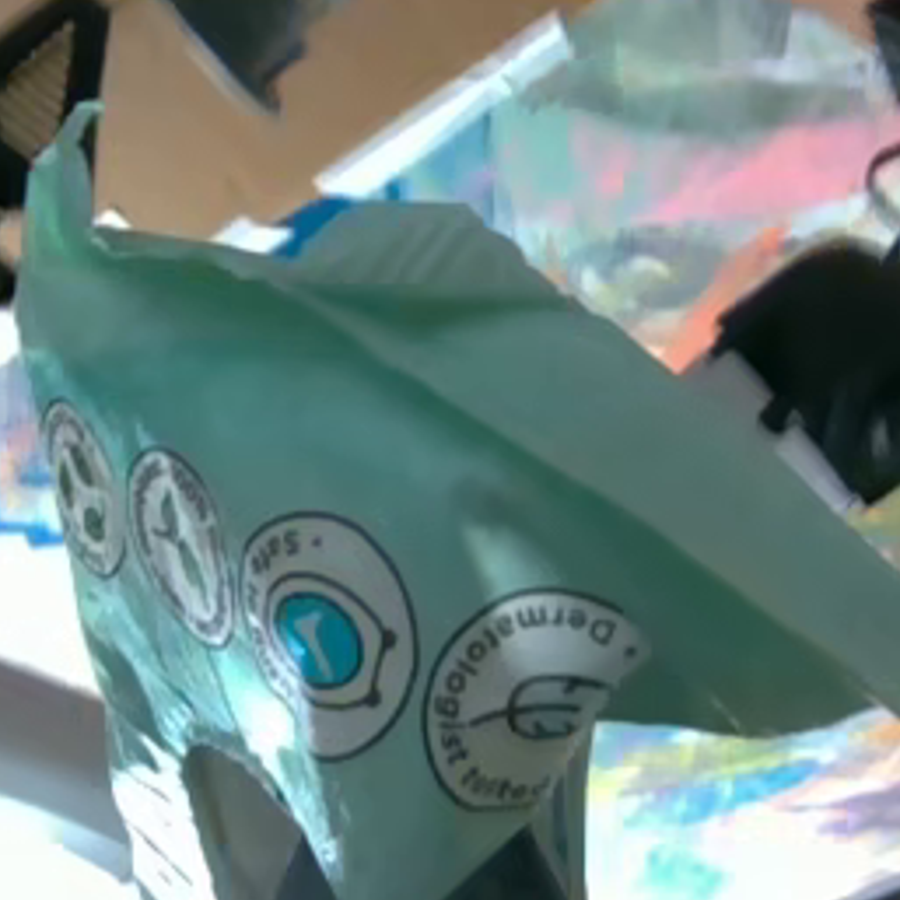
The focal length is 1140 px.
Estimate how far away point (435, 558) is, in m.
0.076
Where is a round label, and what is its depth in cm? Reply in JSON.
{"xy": [534, 660], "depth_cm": 7.7}
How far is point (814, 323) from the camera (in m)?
0.408
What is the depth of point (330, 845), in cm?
7.6
